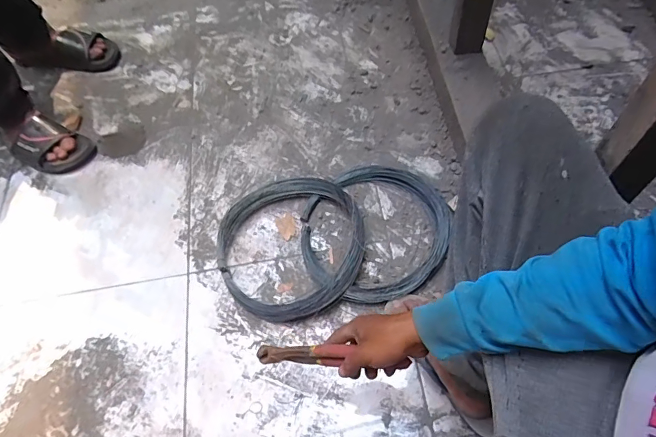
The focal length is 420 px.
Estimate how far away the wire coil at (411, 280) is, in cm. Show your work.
Edges: (301, 234), (451, 234)
Real size ≈ 30.1 cm
Size in pixels = 451 - 301 = 150 px
Depth = focal length * real size / size in pixels = 420 * 30.1 / 150 = 84.3 cm
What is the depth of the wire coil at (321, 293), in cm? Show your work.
Edges: (217, 249), (364, 249)
Real size ≈ 28.6 cm
Size in pixels = 364 - 217 = 147 px
Depth = focal length * real size / size in pixels = 420 * 28.6 / 147 = 81.7 cm
